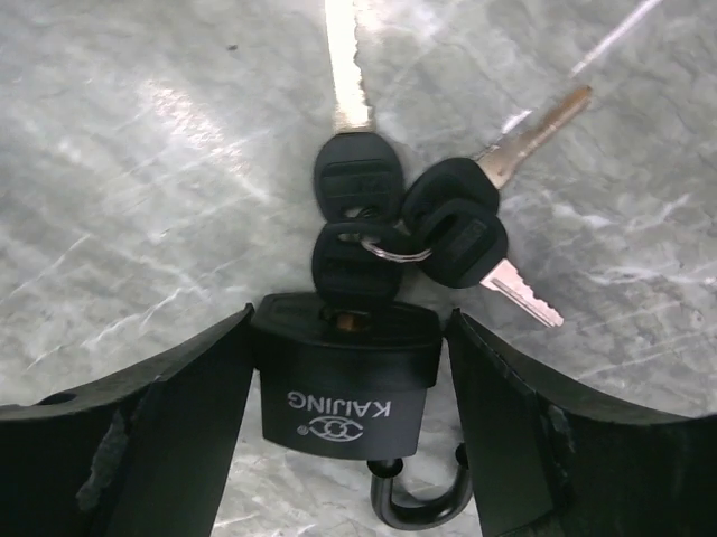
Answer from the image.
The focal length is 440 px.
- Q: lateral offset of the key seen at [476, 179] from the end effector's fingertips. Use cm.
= right by 3.7
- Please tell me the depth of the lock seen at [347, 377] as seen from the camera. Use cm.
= 12.7
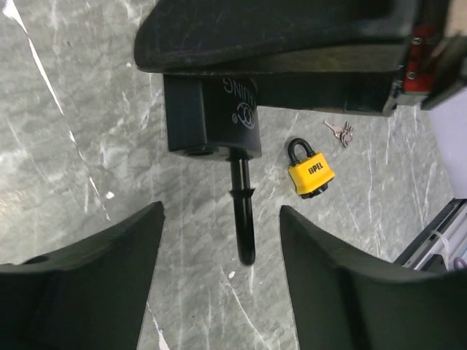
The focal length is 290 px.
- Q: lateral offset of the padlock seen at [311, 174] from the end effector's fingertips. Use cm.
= right by 9.6
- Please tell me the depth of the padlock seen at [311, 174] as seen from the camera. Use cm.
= 33.0
